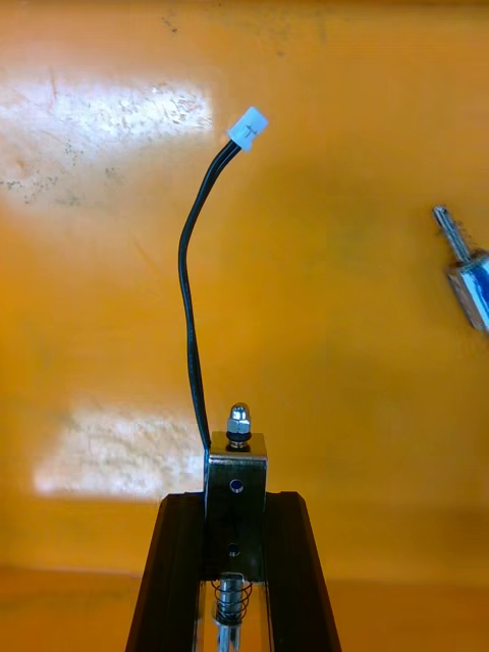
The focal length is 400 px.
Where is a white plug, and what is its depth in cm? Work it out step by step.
Position in the image: (248, 128)
Edges: (235, 143), (261, 115)
Span in pixels = √((261 − 235)² + (143 − 115)²) = 38 px
True span ≈ 1.3 cm
Depth = focal length × true span ÷ span in pixels = 400 × 1.3 ÷ 38 = 13.7 cm
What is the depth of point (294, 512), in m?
0.101
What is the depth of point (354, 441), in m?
0.191
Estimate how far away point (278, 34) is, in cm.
13.9
